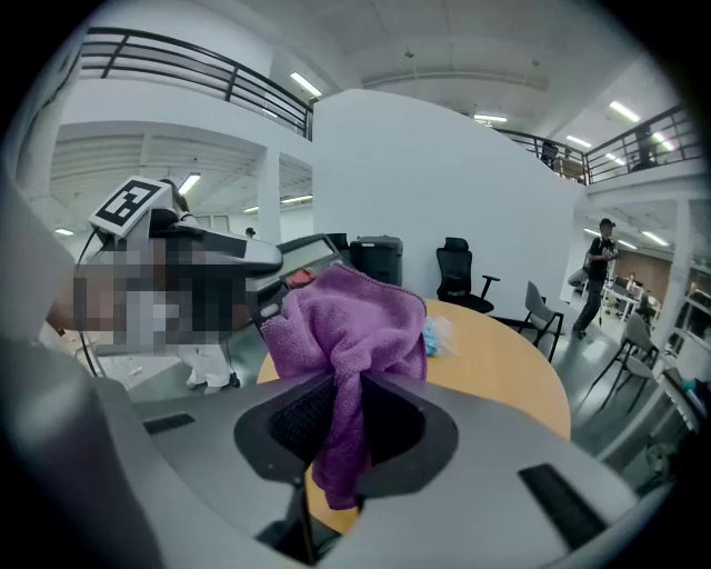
Q1. What distance is the spot at pixel (292, 198) from the camera at? Reply in plain English.
A1. 4.29 m from the camera.

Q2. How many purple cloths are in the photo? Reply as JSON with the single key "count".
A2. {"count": 1}

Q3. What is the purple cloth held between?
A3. The purple cloth is held between the two jaws of the gripper.

Q4. Can you estimate how far the blue packet located at (431, 330) is from the spot at pixel (447, 169)? Reply in plain English.
A4. Somewhere around 2.15 m.

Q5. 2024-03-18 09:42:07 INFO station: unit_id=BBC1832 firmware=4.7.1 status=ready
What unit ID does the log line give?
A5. The unit ID in the log line is BBC1832.

Q6. Need depth of the blue packet located at (431, 330) from the camera. Reply in plain English.
A6. 0.54 m, roughly.

Q7. How much distance separates the camera from the spot at pixel (320, 141)? Reply in plain English.
A7. The depth is 2.20 m.

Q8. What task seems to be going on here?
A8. Picking up or handling a cloth

